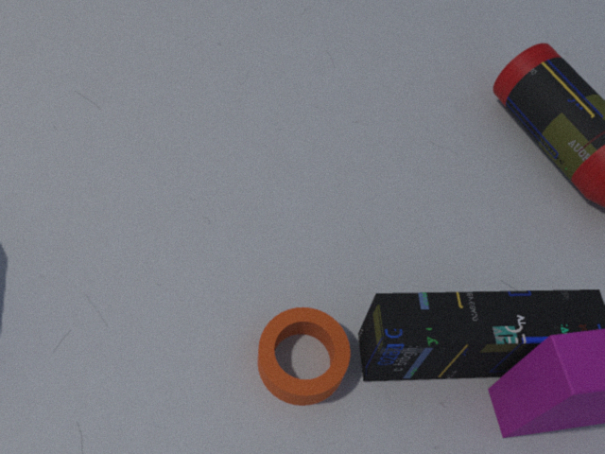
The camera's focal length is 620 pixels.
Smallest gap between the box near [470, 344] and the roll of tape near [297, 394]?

approx. 0.9 cm

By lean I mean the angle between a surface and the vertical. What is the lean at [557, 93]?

approx. 59 deg

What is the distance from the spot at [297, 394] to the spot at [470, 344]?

approx. 9.0 cm

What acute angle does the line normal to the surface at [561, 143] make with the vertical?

approx. 78 deg

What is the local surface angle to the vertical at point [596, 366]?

approx. 90 deg

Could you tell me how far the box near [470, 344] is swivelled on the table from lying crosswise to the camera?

approx. 3 deg

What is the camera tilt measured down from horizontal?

approx. 58 deg

